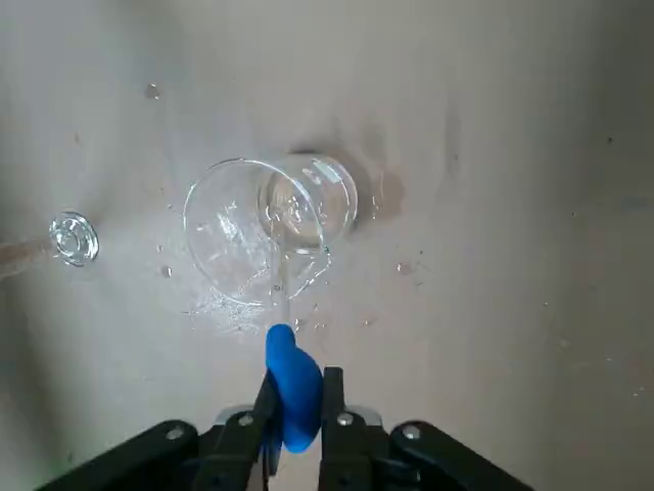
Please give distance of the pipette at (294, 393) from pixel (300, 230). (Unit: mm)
235 millimetres.
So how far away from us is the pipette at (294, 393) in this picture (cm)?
13.0 centimetres.
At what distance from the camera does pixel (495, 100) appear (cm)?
28.9 centimetres.
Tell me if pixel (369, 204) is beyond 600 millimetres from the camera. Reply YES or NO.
NO.
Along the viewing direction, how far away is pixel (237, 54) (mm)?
329 millimetres.
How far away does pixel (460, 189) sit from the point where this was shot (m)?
0.313 metres.
